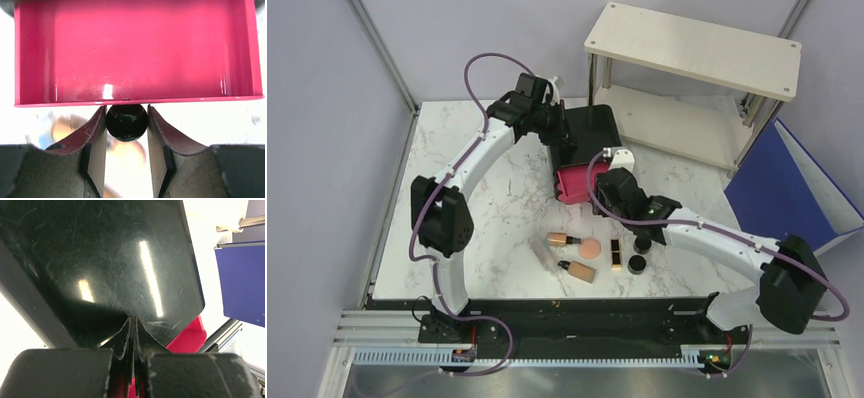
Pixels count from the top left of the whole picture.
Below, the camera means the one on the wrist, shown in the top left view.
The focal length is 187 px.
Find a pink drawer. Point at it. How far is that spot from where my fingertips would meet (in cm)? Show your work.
Where the fingertips would meet: pixel (128, 110), depth ~ 14.9 cm
Pink drawer: pixel (136, 46), depth ~ 13.6 cm
Ahead = object depth - fingertip depth = 13.6 - 14.9 = -1.3 cm
Right of the fingertips ~ 0.6 cm
Down from the fingertips ~ -4.9 cm
Straight-line distance = sqrt(ahead**2 + right**2 + down**2) = sqrt((-1.3)**2 + 0.6**2 + (-4.9)**2) = 5.1 cm
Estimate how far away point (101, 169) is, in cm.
10.0
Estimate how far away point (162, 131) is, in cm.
9.2
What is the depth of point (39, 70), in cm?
15.1
